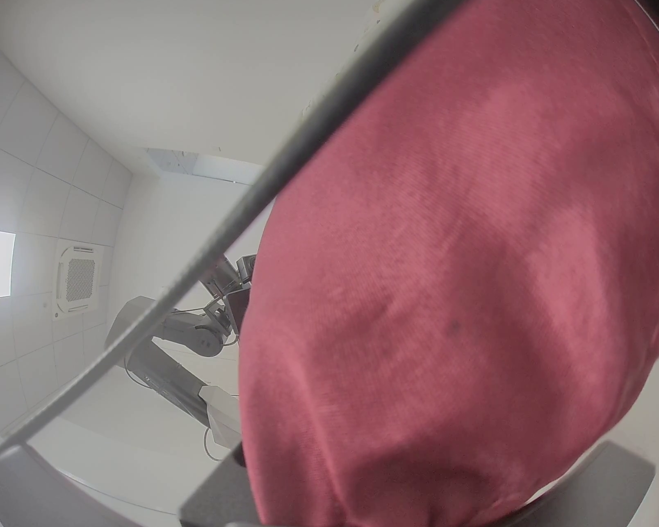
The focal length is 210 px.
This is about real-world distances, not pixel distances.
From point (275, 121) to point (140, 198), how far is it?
105.65 inches

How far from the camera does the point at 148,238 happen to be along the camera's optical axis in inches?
97.84

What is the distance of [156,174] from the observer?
2532mm

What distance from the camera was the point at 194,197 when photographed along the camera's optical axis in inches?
111.73

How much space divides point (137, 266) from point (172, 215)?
0.923 metres

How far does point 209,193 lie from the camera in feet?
9.651

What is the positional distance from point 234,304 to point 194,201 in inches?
134.07

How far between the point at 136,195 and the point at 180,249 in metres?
1.185

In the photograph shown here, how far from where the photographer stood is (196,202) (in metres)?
2.843

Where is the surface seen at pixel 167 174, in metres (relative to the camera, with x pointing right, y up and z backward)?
(-2.492, 1.444, -2.689)

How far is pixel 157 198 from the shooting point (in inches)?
101.95

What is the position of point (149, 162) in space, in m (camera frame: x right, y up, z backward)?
(-2.444, 1.466, -2.224)

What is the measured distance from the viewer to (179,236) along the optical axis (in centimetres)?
268.5

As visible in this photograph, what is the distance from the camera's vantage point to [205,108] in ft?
4.076

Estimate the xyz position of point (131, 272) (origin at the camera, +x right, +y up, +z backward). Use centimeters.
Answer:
(-286.7, -6.7, -234.9)

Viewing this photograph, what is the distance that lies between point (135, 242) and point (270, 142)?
253.0 cm

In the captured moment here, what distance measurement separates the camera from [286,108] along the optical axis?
1248mm
